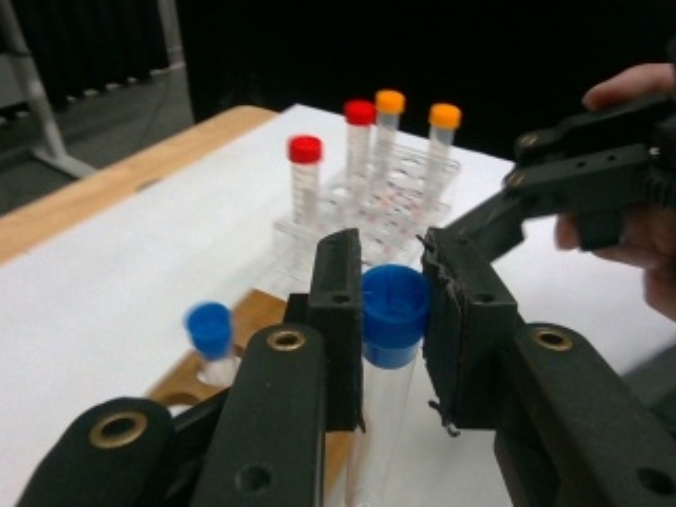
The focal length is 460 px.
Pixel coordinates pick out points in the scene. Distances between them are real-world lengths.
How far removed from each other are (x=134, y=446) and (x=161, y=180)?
0.46 metres

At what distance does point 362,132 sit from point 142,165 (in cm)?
32.6

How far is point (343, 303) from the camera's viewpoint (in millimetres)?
76

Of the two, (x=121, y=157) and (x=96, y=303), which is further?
(x=121, y=157)

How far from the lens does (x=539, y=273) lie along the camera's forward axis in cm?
38.3

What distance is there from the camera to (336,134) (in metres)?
0.58

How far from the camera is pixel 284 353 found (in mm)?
68

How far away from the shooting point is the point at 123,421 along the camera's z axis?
5.9cm

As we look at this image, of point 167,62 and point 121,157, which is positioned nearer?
point 121,157

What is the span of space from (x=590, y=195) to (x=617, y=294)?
24.9cm

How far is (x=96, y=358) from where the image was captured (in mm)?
300

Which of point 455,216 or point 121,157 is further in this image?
point 121,157

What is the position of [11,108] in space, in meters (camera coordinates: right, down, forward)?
(-1.374, -0.610, 1.952)

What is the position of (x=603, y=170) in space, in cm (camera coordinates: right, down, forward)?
(9.4, -3.0, 15.9)

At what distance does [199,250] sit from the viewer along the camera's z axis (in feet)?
1.28

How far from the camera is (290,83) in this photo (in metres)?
1.26

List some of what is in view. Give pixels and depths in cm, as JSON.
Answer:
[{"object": "blue-capped tube", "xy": [387, 349], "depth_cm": 9.1}]

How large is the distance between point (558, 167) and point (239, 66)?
1343mm
